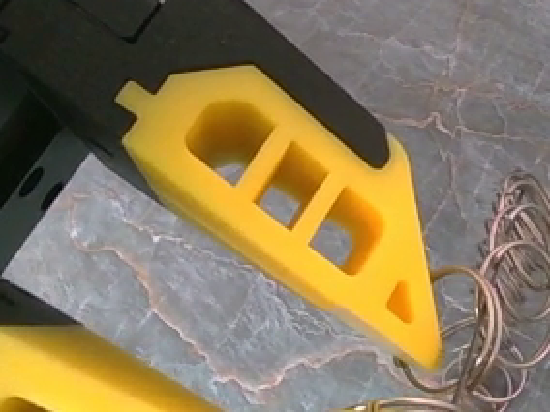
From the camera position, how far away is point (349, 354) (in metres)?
0.268

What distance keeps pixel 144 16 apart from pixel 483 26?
9.13 inches

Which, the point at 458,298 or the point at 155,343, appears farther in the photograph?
the point at 155,343

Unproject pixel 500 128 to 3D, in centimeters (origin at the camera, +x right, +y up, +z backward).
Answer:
(8.7, 3.0, -28.3)

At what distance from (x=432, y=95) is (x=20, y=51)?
0.221 m

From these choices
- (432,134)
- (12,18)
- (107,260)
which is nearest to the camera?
(12,18)

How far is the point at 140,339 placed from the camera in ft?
0.984

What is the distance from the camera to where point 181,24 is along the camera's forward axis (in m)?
0.107

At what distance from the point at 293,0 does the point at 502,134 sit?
0.124 metres

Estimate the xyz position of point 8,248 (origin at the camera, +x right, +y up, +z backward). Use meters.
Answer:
(-0.048, -0.008, -0.147)

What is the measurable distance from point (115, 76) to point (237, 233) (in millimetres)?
27

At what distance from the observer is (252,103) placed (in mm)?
110

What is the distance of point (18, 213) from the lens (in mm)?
144

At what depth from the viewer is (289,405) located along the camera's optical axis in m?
0.268

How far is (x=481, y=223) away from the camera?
27.0 cm

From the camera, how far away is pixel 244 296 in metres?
0.292

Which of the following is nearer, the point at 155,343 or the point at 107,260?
the point at 155,343

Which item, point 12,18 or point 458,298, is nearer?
point 12,18

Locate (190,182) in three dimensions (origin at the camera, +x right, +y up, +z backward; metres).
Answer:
(-0.011, 0.003, -0.107)

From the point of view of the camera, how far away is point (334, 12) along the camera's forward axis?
33.8 centimetres

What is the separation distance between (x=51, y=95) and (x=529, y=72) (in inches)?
8.85

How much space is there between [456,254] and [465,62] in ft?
0.276

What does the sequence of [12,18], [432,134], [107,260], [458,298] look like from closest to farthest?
1. [12,18]
2. [458,298]
3. [432,134]
4. [107,260]
